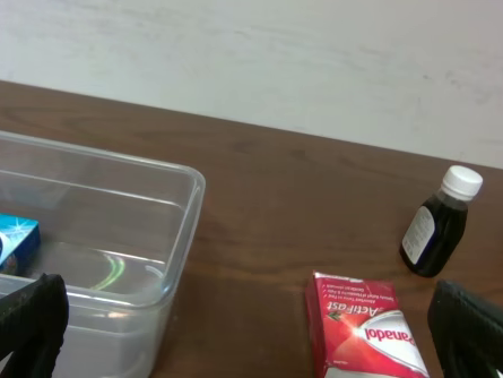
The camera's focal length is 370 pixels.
**How distant is the white cap from the gripper fingertips (m)? Digits only.**
0.303

**How distant is the red ActiFast box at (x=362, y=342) from the gripper fingertips (m)? Digits only.**
0.188

